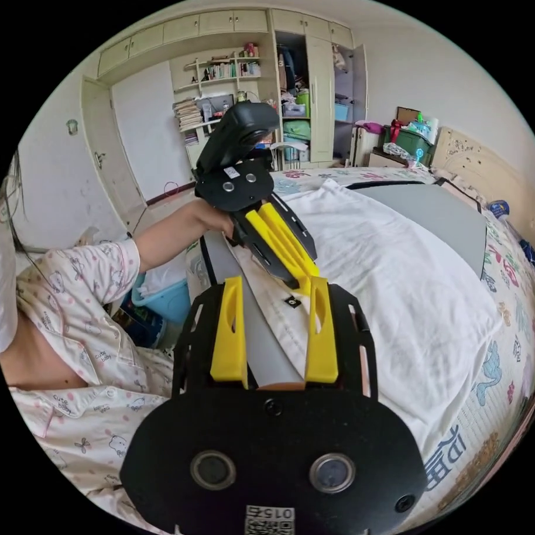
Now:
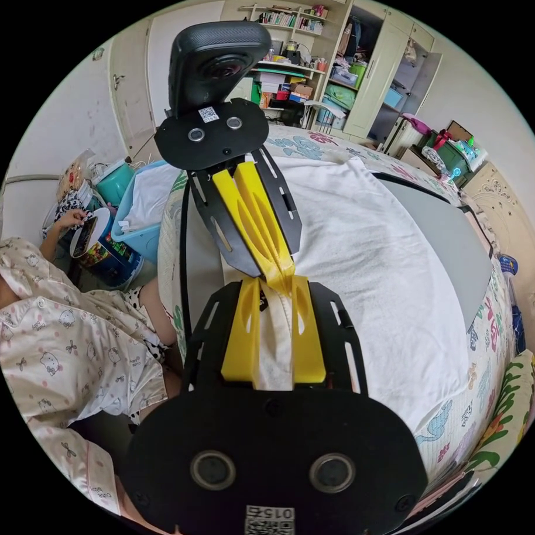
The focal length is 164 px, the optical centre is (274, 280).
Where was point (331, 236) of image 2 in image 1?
[329, 240]
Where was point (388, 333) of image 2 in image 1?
[404, 293]
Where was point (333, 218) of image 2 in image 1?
[326, 229]
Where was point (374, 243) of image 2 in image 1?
[364, 235]
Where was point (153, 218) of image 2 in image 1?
[169, 280]
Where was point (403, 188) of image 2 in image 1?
[377, 189]
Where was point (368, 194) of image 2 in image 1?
[347, 204]
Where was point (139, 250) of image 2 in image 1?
[161, 312]
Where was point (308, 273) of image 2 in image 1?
[324, 273]
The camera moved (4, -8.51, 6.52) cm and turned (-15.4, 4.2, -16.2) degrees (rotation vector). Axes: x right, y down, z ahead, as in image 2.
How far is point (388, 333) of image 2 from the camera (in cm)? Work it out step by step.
Match in image 1: (404, 293)
Lens distortion: too large to triangulate
Estimated depth ≈ 28.3 cm
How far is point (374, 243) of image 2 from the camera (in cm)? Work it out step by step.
Match in image 1: (364, 235)
Lens distortion: too large to triangulate
Estimated depth ≈ 37.1 cm
